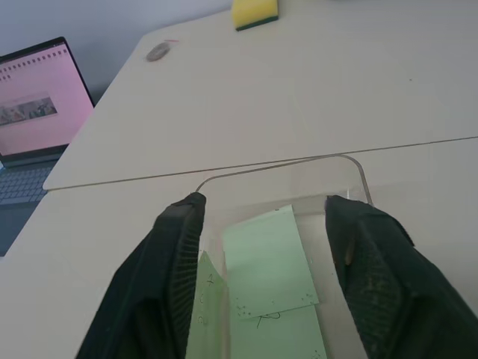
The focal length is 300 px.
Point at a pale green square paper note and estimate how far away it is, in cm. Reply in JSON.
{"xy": [269, 262], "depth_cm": 19.3}
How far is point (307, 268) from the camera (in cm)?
18.3
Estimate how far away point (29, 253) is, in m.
0.286
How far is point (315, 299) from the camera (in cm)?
17.0
